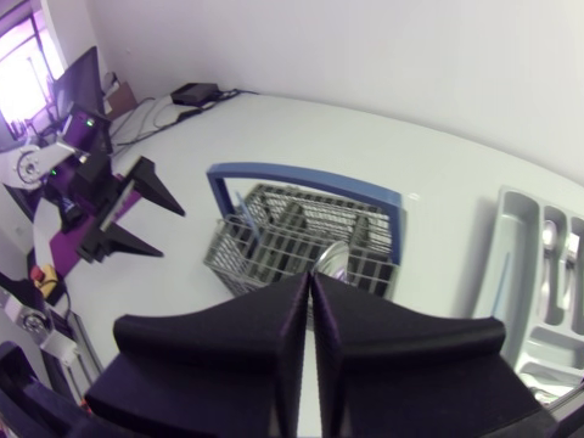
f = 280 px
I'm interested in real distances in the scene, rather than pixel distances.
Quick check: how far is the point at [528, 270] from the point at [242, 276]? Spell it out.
forty-two centimetres
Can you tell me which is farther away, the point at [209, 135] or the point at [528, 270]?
the point at [209, 135]
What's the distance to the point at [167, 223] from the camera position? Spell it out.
fifty-seven centimetres
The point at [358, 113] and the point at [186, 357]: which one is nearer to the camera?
the point at [186, 357]
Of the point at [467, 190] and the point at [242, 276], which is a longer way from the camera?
the point at [467, 190]
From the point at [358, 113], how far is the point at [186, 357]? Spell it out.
seventy-nine centimetres
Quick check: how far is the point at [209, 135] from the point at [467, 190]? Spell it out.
seventy-two centimetres
